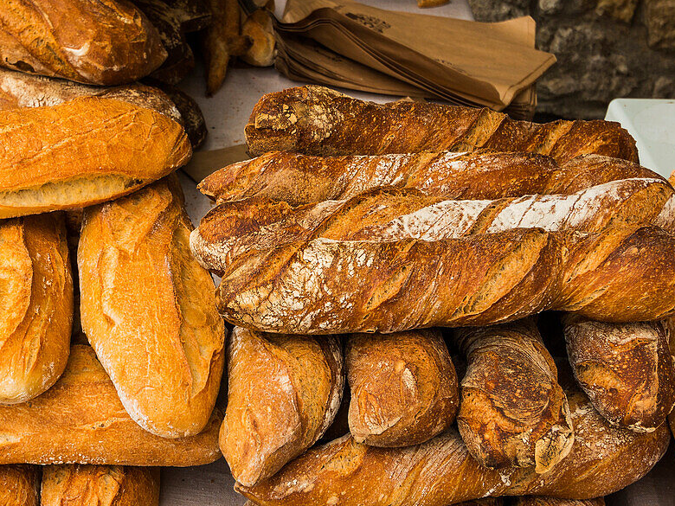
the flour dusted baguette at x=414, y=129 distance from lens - 1012 mm
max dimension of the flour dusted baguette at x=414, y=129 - 418 mm
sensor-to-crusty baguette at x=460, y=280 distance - 815 mm
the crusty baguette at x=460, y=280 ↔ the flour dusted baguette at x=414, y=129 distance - 261 mm
